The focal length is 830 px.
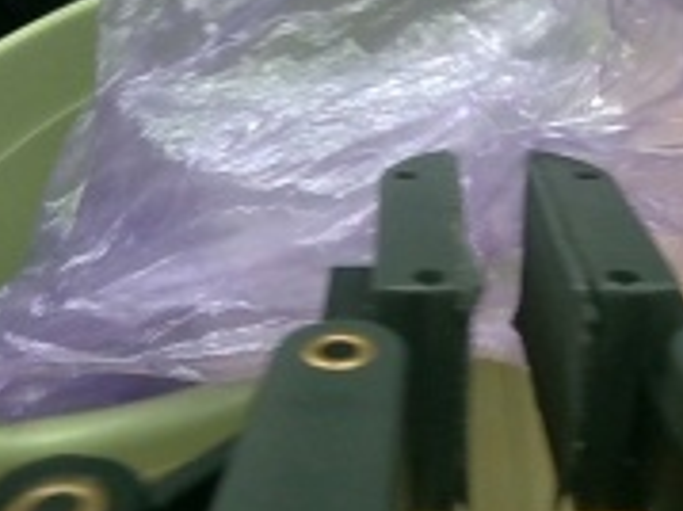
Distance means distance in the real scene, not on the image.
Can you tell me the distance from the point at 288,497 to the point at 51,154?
26.2cm

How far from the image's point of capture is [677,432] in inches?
2.80

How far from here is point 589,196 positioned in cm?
9.3

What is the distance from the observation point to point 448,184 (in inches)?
3.90

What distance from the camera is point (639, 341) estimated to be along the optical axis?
7.8 cm

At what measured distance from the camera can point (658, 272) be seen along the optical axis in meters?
0.08

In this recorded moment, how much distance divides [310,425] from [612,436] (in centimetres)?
3.4

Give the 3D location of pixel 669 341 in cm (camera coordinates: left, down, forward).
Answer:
(-3.1, 0.8, 7.7)

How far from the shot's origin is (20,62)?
285 millimetres

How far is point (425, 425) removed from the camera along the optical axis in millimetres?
83

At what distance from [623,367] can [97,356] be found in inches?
3.56

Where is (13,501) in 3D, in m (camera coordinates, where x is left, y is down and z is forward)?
(0.024, 0.018, 0.064)

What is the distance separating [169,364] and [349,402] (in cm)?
7.1

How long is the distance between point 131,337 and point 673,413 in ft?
0.30

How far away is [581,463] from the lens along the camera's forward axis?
0.272 ft

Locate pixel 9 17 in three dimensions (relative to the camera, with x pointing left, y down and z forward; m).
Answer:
(0.802, -0.583, 2.061)

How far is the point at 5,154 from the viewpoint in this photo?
0.933 feet
